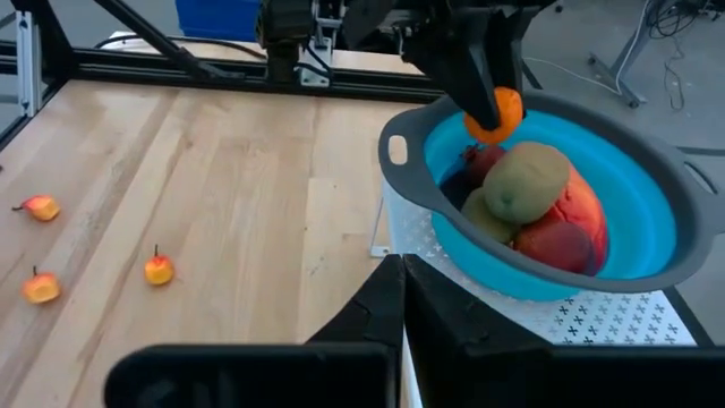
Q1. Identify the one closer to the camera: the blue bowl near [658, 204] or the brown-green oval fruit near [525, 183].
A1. The brown-green oval fruit

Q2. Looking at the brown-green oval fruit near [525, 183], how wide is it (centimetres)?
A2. 6.1 cm

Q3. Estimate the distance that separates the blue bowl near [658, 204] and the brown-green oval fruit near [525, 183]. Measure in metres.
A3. 0.123 m

